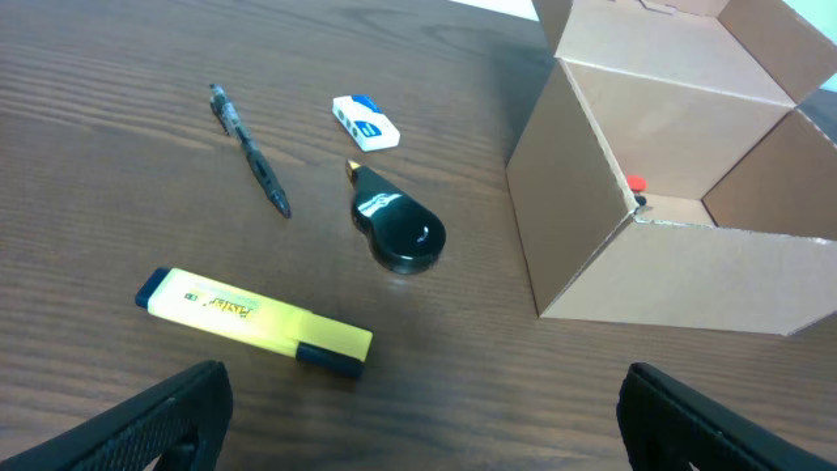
The highlighter at x=181, y=296 less wide than 0.04 meters? Write 1 for yes and 0 for no.
Answer:
1
Can you estimate how long the highlighter at x=181, y=296 is?
Answer:
Approximately 0.115 meters
The highlighter at x=181, y=296 and the eraser at x=370, y=128: which one is nearer to the camera?
Answer:
The highlighter
